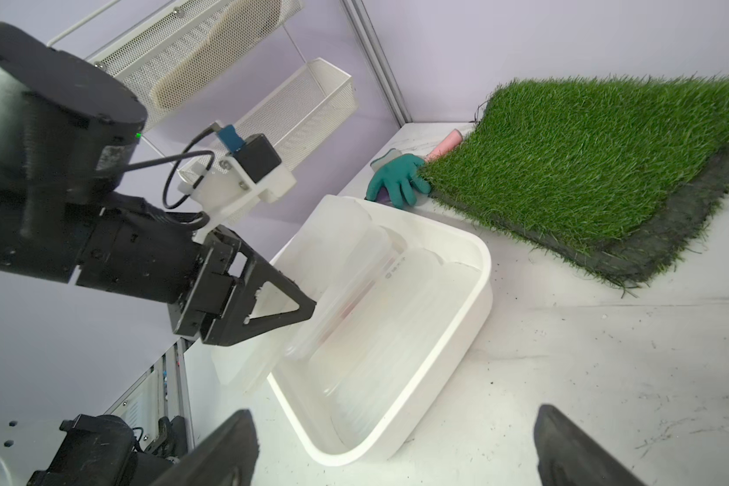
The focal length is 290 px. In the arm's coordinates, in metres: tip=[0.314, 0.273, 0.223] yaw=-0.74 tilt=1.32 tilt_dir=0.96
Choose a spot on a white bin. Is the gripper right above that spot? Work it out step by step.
White bin: pixel (429, 385)
Spot straight below the gripper: below the image
Error right in the image: about -0.039 m
Error up in the image: about 0.086 m
Image right, in the arm's axes = (cos(yaw), sin(yaw)) = (cos(-0.74), sin(-0.74)) = (0.738, -0.674)
Image up, in the arm's axes = (-sin(yaw), cos(yaw)) = (0.674, 0.738)
Move = error right * image right + error up * image up = -0.039 * (0.738, -0.674) + 0.086 * (0.674, 0.738) = (0.029, 0.090) m
Target = tip + move = (0.314, 0.273) + (0.029, 0.090) = (0.343, 0.363) m
Distance to move = sqrt(0.029^2 + 0.090^2) = 0.095 m
Lined up (within 0.02 m)? 0.095 >= 0.02, so no
